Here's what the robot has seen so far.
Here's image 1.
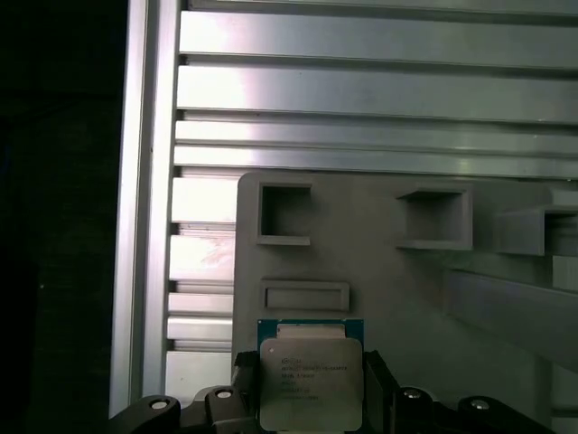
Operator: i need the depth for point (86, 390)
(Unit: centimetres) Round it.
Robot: The camera is 105 centimeters from point (86, 390).
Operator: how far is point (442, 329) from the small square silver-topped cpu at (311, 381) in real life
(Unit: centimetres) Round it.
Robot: About 14 centimeters apart.
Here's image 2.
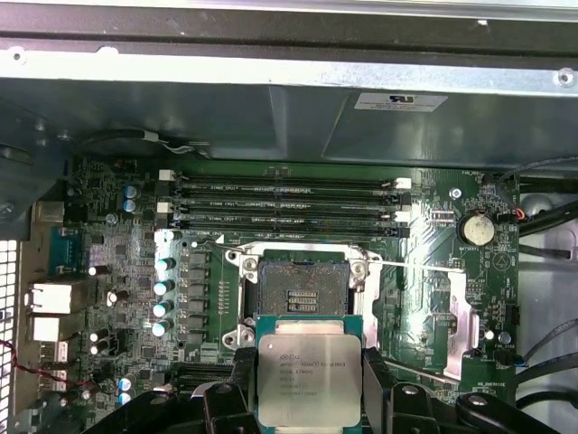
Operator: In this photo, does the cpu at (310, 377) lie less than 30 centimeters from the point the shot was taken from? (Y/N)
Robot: Y
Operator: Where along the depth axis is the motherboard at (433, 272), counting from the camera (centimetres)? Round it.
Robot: Roughly 24 centimeters.
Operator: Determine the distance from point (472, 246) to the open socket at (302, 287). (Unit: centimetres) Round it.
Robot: My estimate is 12 centimeters.
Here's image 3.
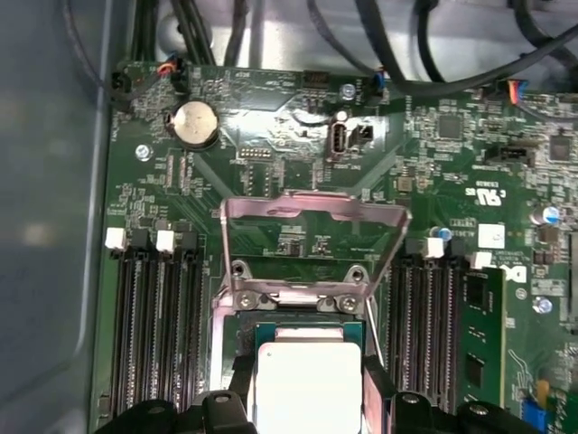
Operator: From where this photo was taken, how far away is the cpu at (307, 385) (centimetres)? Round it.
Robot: Somewhere near 14 centimeters.
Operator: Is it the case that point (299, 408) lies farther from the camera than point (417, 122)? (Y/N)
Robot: N
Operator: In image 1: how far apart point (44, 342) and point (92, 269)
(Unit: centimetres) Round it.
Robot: It's about 25 centimeters.
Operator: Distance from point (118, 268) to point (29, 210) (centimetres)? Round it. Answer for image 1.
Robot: approx 106 centimeters
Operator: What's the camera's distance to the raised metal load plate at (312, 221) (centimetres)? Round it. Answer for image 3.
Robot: The raised metal load plate at (312, 221) sits about 17 centimeters away.
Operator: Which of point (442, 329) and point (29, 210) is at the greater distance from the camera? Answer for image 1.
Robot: Point (29, 210) lies farther out.
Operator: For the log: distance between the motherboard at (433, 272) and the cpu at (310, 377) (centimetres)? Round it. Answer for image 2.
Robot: It's about 13 centimeters.
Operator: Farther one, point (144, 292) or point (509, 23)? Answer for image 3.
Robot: I'd go with point (509, 23).
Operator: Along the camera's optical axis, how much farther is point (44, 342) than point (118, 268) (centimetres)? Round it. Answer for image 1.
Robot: Approximately 81 centimeters.
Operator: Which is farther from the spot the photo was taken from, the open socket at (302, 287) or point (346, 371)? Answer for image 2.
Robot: The open socket at (302, 287), it's more distant.
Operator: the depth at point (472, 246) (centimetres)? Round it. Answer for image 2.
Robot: Approximately 24 centimeters.
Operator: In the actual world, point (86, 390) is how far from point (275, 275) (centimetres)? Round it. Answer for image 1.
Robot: Best guess: 110 centimeters.
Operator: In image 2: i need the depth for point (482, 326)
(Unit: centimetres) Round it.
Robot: Looks like 23 centimeters.
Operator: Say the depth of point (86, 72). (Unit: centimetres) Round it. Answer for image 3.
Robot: The camera is 15 centimeters from point (86, 72).
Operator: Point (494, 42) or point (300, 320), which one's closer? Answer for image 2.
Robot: The nearer one is point (494, 42).
